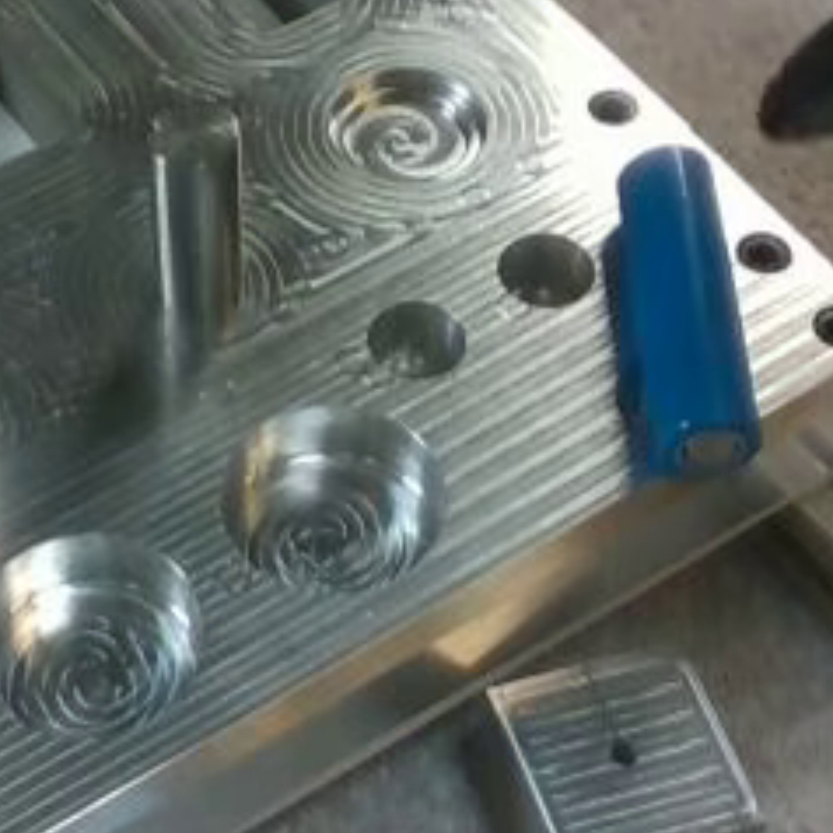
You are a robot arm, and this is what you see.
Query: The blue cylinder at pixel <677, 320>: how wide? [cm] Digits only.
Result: 2.3
